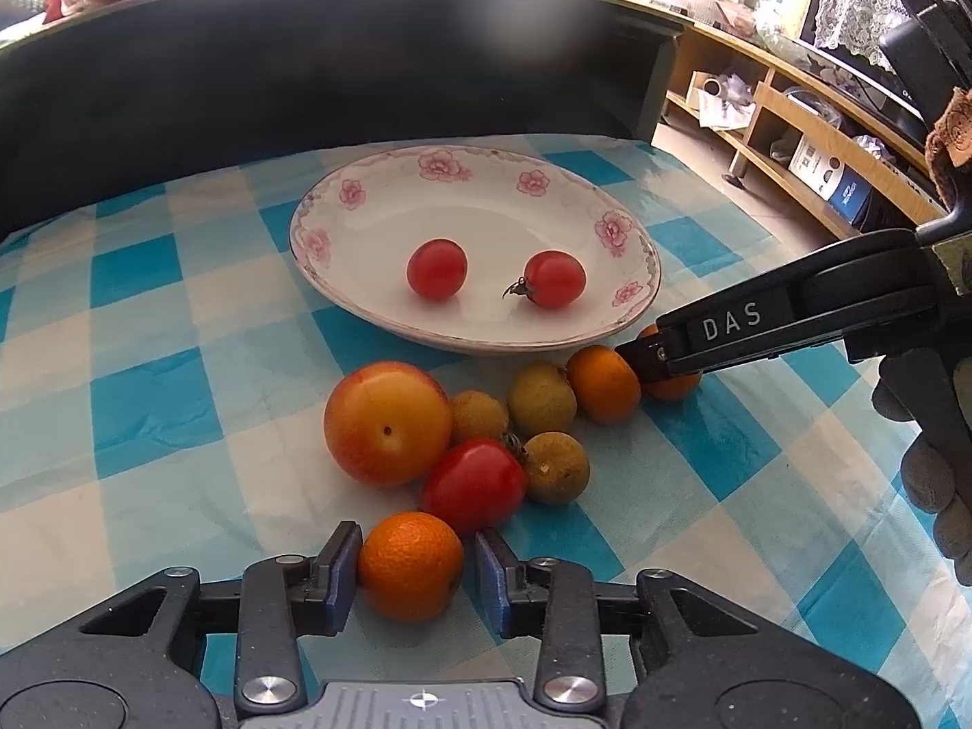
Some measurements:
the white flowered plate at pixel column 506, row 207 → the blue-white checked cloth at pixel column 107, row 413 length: 24.7 cm
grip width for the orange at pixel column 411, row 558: 2.9 cm
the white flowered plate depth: 29.0 cm
